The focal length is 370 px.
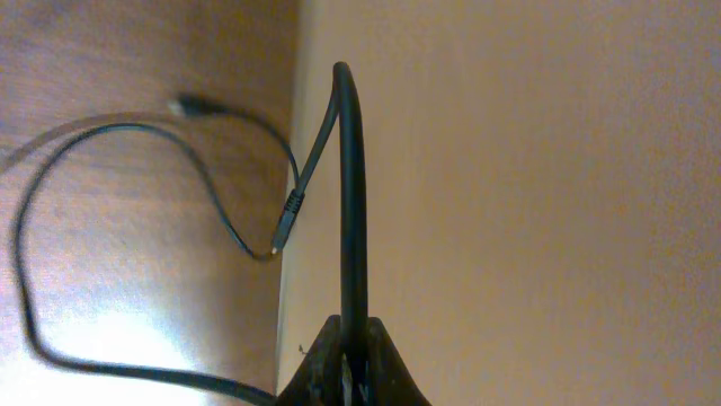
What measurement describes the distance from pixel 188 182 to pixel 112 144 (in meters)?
0.071

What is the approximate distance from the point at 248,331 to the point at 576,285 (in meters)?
0.336

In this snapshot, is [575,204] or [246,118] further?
[246,118]

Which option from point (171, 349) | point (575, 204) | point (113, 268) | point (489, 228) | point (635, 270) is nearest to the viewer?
point (635, 270)

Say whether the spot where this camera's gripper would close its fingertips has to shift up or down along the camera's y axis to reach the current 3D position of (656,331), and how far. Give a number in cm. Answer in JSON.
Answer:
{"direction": "down", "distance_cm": 2.4}

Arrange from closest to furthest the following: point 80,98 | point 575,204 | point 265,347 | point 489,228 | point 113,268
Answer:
point 575,204
point 489,228
point 80,98
point 113,268
point 265,347

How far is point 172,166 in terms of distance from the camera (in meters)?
0.348

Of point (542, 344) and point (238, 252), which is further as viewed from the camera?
point (238, 252)

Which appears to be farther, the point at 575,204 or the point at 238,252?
the point at 238,252

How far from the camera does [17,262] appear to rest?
28.2cm

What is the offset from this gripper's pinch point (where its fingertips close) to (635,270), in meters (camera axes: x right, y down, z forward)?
(0.134, -0.002, 0.080)

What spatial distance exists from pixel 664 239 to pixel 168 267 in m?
0.375

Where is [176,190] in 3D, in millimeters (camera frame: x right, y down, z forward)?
(-175, -12, 352)

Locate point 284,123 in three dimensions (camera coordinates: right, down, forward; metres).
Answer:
(-0.084, -0.090, 0.420)

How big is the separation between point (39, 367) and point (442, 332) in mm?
323

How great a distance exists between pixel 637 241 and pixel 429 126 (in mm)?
149

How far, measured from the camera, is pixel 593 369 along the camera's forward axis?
186 mm

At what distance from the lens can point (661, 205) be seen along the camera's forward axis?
0.168 meters

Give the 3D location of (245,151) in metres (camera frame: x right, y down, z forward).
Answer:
(-0.121, -0.054, 0.393)

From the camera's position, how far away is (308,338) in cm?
39.4

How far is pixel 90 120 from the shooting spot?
0.305m

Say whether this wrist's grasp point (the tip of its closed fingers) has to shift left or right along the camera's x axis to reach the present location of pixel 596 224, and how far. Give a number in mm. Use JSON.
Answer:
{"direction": "right", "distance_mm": 124}

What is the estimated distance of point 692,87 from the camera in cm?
16.3

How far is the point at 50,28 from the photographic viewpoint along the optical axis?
0.936 feet

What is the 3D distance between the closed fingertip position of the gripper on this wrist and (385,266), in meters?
0.211

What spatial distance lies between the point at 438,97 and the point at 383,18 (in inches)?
4.15

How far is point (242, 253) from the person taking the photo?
1.308 ft
